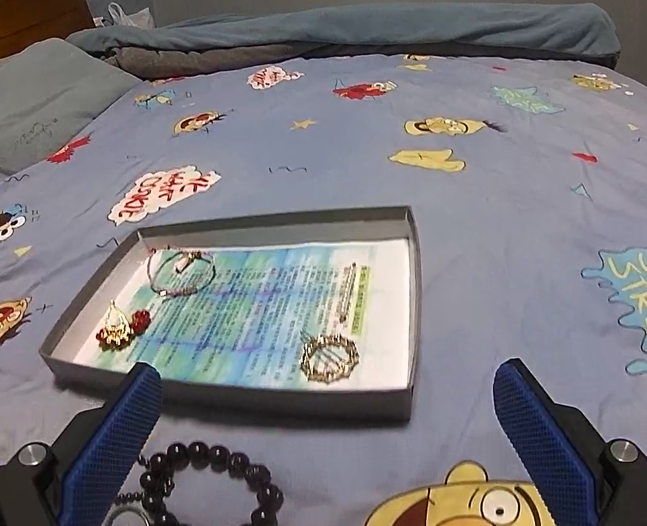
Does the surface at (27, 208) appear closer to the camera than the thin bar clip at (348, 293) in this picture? Nope.
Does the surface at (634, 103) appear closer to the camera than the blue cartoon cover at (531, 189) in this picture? Nope.
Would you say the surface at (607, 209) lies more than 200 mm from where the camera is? Yep.
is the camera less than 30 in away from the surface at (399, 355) Yep.
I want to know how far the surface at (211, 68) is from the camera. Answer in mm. Around 1144 mm.
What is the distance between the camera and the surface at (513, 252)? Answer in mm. Around 341 mm.
